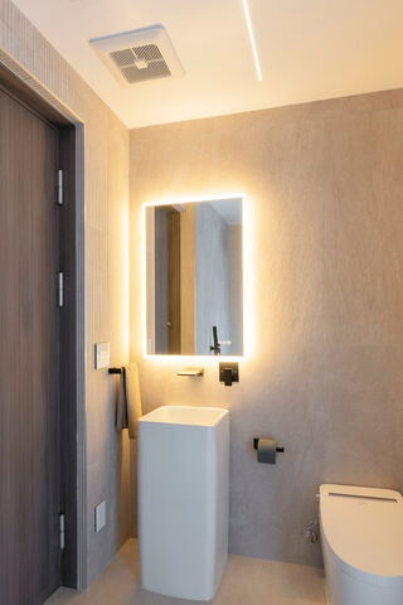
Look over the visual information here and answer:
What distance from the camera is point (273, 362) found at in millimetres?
2116

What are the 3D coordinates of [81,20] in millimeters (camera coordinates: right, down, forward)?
(-450, -1049, 1561)

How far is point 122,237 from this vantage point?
2302 millimetres

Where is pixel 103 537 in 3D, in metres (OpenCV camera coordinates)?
(-0.49, 1.19, 1.99)

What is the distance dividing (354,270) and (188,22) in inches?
51.1

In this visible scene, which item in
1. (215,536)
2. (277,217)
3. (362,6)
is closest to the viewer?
(362,6)

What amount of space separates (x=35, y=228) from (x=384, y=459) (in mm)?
1952

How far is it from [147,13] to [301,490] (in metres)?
2.22

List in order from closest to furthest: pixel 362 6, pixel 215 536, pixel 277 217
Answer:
pixel 362 6 → pixel 215 536 → pixel 277 217

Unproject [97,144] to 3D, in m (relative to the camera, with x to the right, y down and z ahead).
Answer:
(-0.52, -0.78, 2.05)

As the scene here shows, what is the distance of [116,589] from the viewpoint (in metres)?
1.83

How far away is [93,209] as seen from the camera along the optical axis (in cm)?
199

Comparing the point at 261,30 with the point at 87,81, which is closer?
the point at 261,30

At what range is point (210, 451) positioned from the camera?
1767 mm

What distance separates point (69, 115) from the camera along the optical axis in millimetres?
1837

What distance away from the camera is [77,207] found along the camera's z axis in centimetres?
189

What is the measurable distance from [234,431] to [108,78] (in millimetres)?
1850

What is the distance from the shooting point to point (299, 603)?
1.75 meters

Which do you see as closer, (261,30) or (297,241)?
(261,30)

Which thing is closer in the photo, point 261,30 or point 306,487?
point 261,30

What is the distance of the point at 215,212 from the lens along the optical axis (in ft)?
7.37

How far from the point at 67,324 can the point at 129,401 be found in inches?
20.7

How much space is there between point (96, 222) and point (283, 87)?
3.70 feet
